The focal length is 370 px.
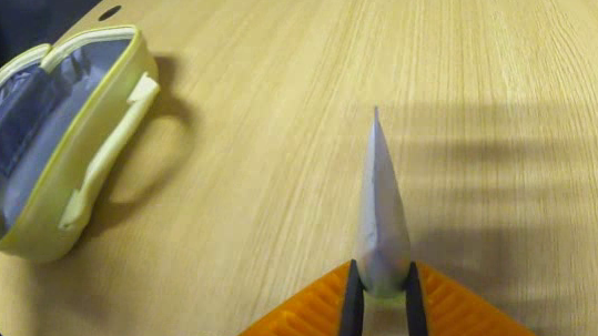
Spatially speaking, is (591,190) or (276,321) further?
(591,190)

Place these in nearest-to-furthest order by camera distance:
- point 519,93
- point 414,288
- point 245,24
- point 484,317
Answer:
point 484,317 → point 414,288 → point 519,93 → point 245,24

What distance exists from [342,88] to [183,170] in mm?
162

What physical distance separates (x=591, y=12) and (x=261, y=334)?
0.445 metres

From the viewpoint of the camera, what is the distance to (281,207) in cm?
25.4

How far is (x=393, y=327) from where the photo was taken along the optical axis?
0.176 m

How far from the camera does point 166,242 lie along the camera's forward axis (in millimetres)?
265

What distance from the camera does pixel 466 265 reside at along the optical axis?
0.624 ft

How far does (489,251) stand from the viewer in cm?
19.0

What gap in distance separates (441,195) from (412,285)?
109 mm

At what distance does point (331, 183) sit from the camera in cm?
25.2

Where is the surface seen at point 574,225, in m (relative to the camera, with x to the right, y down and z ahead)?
(0.171, 0.050, 0.176)

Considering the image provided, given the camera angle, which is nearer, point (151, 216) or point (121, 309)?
point (121, 309)

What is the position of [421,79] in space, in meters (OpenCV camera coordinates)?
(0.102, -0.085, 0.279)

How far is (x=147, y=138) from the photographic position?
1.113 ft

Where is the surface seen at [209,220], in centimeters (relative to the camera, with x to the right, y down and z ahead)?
(-7.0, 4.6, 26.5)

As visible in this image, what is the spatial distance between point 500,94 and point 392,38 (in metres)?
0.131

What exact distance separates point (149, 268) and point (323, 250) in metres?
0.143

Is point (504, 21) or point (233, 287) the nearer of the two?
point (233, 287)

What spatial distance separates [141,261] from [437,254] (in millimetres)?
223

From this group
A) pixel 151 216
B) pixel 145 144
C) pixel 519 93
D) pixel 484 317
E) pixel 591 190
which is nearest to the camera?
pixel 484 317

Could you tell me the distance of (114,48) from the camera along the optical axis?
352mm

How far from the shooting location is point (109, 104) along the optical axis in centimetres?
28.9
